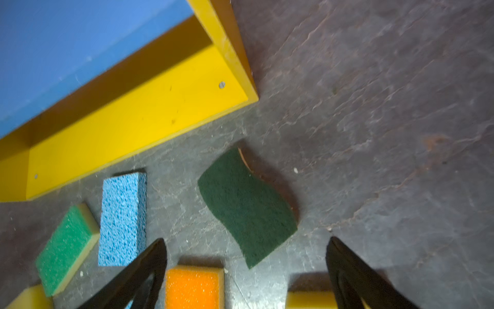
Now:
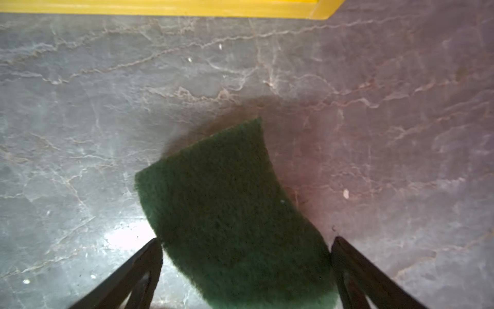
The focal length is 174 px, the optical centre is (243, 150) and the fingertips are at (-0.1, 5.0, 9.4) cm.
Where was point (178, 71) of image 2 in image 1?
[209, 141]
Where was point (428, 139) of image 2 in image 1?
[333, 127]
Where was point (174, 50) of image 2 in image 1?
[206, 135]
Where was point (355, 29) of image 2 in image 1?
[272, 98]
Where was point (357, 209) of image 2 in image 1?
[306, 177]
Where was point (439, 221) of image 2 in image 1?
[367, 170]
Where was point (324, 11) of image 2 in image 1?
[253, 98]
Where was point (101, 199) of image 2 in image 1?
[188, 201]
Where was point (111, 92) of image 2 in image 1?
[188, 157]
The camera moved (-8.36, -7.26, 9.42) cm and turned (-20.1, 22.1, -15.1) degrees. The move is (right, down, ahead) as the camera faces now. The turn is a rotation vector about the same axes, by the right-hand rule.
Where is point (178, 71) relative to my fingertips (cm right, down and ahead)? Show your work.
Same point in image 1: (209, 141)
Lens distortion: small
Corrected for the turn = (209, 141) rotated by (20.1, -22.1, 15.1) degrees = (136, 46)
Disparity in x = 136 − 178 = -42 px
Pixels from centre = 136 − 243 = -107 px
Depth = (focal length × move right − pixels from centre × move ahead) / disparity = (174 × (-8.36) − (-107) × 9.42) / (-42) = (-1454.64 − (-1007.94)) / (-42) = -446.7 / (-42) = 10.6 cm
Right of the camera ≈ -3.9 cm
Down from the camera ≈ -4.5 cm
Offset = (right, down, depth) − fingertips = (-3.9, -4.5, 10.6) − (-0.1, 5.0, 9.4) = (-3.8, -9.5, 1.2) cm
Is that point where the fingertips would close? no
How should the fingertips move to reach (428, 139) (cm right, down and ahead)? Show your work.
Same point in image 1: (333, 127)
Lens distortion: small
Corrected for the turn = (333, 127) rotated by (20.1, -22.1, 15.1) degrees = (274, 82)
Disparity in x = 274 − 428 = -154 px
Pixels from centre = 274 − 243 = 31 px
Depth = (focal length × move right − pixels from centre × move ahead) / disparity = (174 × (-8.36) − 31 × 9.42) / (-154) = (-1454.64 − 292.02) / (-154) = -1746.66 / (-154) = 11.3 cm
Right of the camera = (x − centre x) × depth / focal length = (428 − 243) × 11.3 / 174 = 12.0 cm
Down from the camera = (y − centre y) × depth / focal length = (139 − 150) × 11.3 / 174 = -0.7 cm
Offset = (right, down, depth) − fingertips = (12.0, -0.7, 11.3) − (-0.1, 5.0, 9.4) = (12.1, -5.7, 1.9) cm
Is that point where the fingertips would close? no
